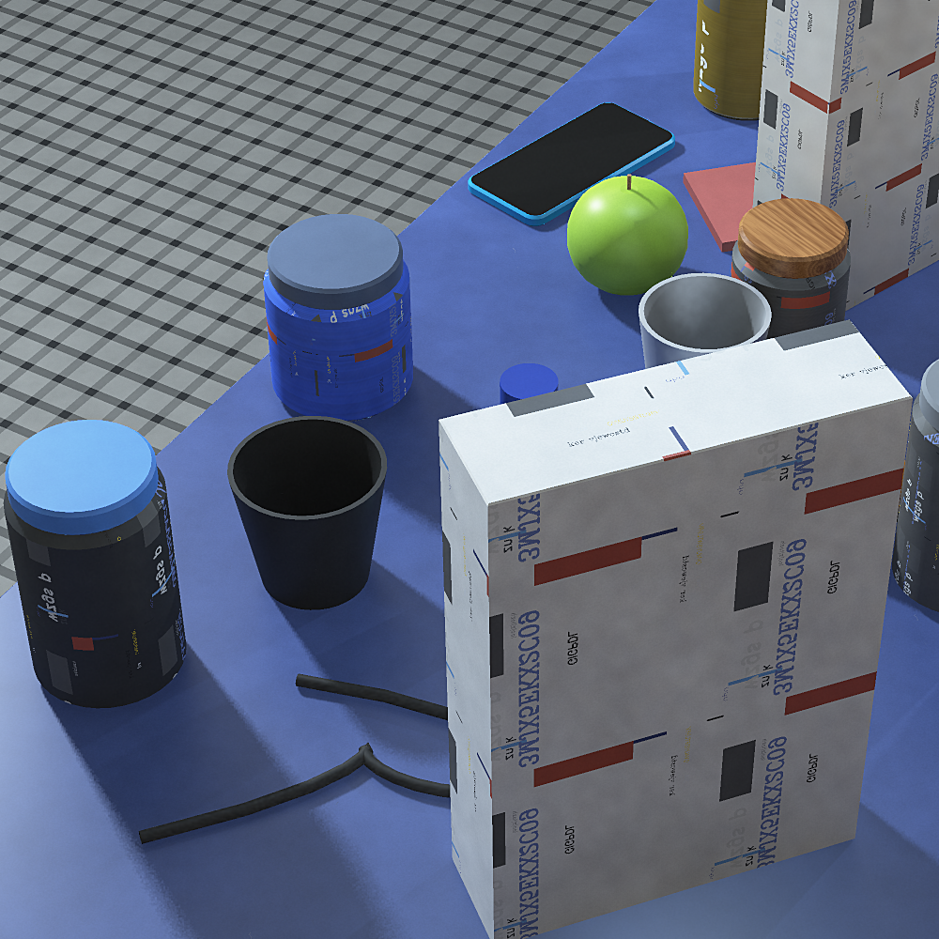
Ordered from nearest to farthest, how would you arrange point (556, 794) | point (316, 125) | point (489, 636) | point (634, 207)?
point (489, 636) → point (556, 794) → point (634, 207) → point (316, 125)

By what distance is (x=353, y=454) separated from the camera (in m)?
1.331

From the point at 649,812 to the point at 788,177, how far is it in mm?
482

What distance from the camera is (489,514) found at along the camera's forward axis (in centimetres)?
97.2

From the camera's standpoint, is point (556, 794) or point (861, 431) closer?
point (861, 431)

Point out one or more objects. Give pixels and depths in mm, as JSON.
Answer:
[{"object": "cup", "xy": [310, 484], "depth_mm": 1351}, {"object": "jar", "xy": [95, 563], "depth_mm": 1200}]

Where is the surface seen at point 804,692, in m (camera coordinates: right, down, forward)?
(0.153, 0.102, 1.112)

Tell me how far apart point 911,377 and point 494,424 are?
53.3cm

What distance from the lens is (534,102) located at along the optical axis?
117.87 inches

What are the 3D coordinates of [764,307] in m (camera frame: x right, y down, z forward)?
(0.167, -0.092, 1.381)

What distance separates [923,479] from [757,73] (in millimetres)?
484

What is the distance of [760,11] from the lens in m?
1.631

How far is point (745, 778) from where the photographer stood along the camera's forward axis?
3.730 feet

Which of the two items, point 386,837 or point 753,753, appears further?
point 386,837

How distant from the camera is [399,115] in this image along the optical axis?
2.976 m

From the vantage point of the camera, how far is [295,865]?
3.907ft

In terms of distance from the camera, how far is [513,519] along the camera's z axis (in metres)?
0.979

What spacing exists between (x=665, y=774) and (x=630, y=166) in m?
0.627
